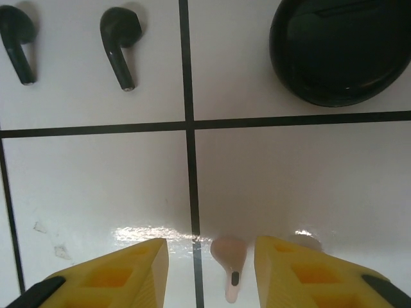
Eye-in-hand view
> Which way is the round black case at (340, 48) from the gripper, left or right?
Right for the round black case at (340, 48).
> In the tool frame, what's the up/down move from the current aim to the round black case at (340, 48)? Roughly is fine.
About 7 cm up.
